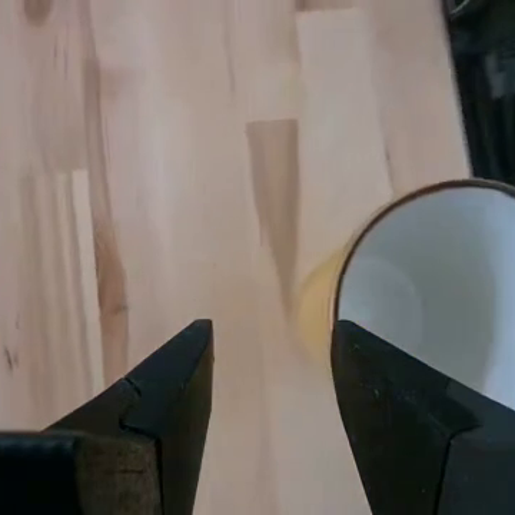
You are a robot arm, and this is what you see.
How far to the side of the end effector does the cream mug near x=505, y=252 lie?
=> It's 0.091 m to the right.
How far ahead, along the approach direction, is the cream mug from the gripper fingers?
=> 0.067 m forward.
